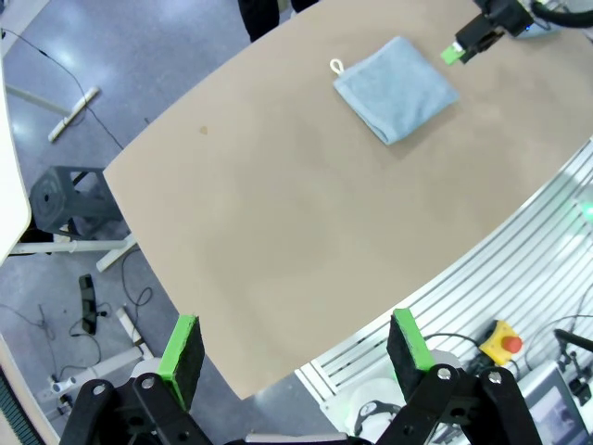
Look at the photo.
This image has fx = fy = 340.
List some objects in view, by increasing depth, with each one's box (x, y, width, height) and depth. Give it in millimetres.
blue cloth: [334, 37, 125, 108], 594 mm
gray plastic stool: [30, 166, 92, 74], 1281 mm

